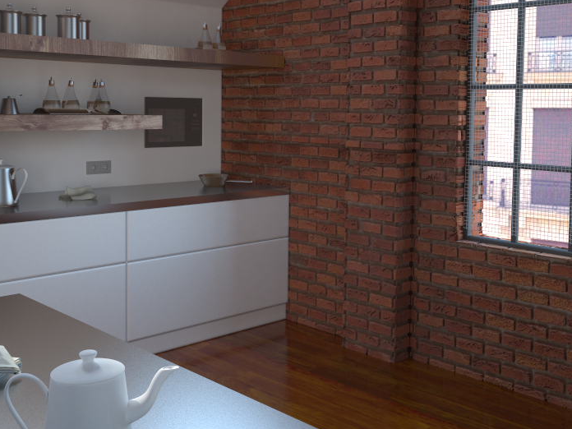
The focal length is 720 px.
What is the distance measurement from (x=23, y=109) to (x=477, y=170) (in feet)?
8.41

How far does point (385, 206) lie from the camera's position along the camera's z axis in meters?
3.93

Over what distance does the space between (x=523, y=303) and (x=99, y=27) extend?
293 centimetres

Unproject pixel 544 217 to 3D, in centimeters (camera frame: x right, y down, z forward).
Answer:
(250, 3, 691)

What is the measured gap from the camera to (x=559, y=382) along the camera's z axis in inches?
135

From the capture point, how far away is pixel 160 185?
4721 mm

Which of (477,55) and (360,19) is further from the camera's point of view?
(360,19)

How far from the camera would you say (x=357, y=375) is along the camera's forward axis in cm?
381

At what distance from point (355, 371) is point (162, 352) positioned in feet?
3.60

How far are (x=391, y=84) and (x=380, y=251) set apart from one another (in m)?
0.92

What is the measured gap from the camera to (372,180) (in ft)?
13.1

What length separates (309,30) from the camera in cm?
441

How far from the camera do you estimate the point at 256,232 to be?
4.52 metres

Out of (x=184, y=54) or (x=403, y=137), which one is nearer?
(x=403, y=137)

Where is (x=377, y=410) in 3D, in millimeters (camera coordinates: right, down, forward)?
(422, 894, 3392)

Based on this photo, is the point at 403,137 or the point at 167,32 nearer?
the point at 403,137

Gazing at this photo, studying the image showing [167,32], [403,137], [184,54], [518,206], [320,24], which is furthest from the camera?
[167,32]

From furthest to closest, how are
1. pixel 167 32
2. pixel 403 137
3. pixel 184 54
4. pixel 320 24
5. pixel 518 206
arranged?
pixel 167 32 > pixel 320 24 > pixel 184 54 > pixel 403 137 > pixel 518 206

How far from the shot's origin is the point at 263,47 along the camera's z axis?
4.73 meters

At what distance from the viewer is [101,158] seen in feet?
14.9

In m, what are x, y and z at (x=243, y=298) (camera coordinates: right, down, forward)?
(-0.26, 0.51, 4.52)

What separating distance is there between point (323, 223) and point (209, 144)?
1112mm

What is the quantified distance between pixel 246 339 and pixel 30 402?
321 cm
